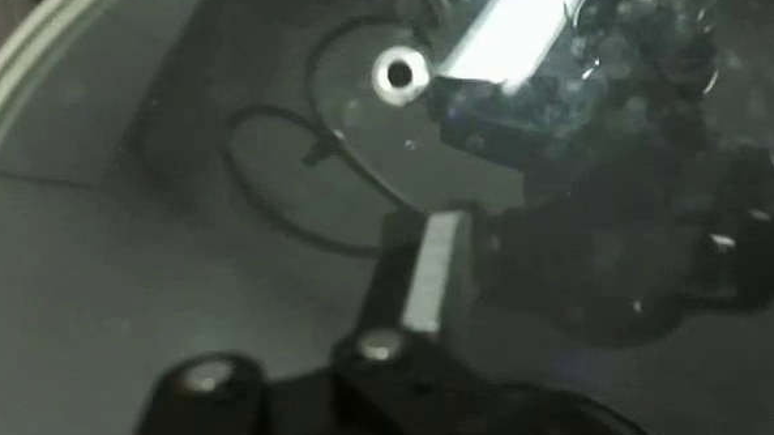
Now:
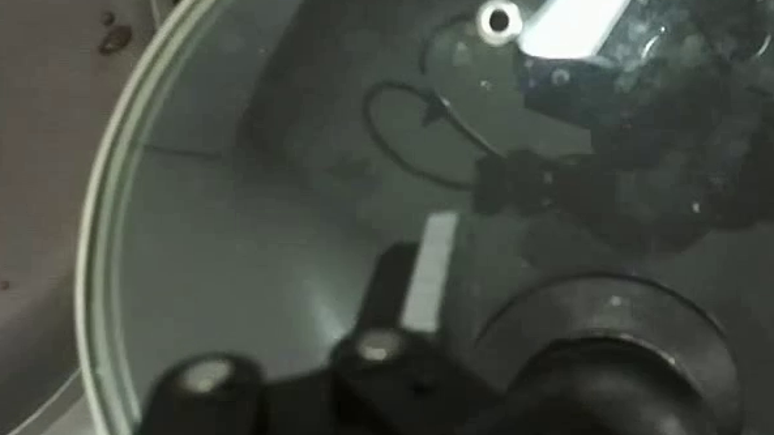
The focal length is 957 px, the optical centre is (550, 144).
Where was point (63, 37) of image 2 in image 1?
out of view
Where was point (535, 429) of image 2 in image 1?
on the gripper
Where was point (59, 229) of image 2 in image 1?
out of view
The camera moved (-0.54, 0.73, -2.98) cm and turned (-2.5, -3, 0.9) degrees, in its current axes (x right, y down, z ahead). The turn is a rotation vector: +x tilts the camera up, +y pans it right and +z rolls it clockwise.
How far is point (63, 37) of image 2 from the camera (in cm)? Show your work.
In image 1: out of view, so can't triangulate
Estimated depth ≈ 32.6 cm
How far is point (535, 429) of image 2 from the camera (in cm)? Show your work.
In image 1: it moves with the camera, so can't triangulate
Estimated depth ≈ 9.3 cm
